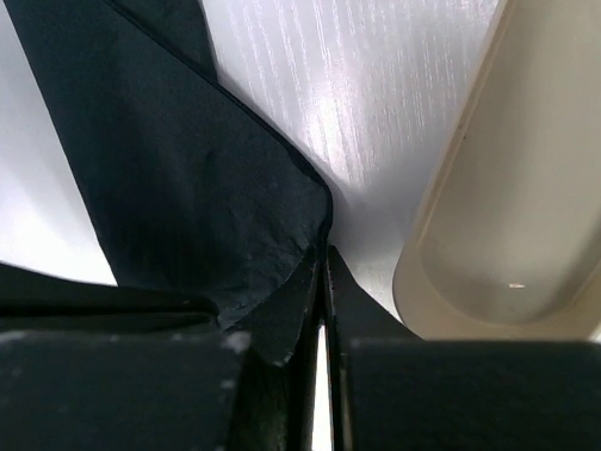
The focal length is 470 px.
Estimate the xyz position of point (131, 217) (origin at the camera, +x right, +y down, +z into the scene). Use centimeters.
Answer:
(-6.3, -0.3, 17.8)

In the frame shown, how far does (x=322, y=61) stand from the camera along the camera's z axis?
0.122 m

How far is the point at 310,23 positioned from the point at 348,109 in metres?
0.024

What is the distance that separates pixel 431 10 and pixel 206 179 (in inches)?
3.37

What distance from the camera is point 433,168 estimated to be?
0.403 feet

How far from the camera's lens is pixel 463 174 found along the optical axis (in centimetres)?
12.0

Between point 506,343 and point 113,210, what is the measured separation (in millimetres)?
170

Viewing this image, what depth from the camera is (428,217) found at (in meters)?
0.131

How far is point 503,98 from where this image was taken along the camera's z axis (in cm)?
10.6

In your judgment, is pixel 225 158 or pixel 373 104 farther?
pixel 225 158

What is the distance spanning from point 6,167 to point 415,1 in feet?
0.620

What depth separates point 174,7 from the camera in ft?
0.426

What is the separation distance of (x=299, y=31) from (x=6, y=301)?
0.096m

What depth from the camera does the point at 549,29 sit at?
0.311ft

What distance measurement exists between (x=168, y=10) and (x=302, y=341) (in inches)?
4.04

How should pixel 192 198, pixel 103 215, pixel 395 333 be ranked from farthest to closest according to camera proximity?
pixel 103 215
pixel 192 198
pixel 395 333

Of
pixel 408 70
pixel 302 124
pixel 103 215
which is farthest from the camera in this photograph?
pixel 103 215

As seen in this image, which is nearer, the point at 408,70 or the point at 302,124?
the point at 408,70

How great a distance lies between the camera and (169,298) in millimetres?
135

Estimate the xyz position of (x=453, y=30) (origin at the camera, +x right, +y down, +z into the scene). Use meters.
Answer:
(0.035, -0.045, 0.104)

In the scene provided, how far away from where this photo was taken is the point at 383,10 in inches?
4.26

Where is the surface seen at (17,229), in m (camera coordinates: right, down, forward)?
(-0.135, 0.002, 0.231)

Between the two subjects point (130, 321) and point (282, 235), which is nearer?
point (130, 321)
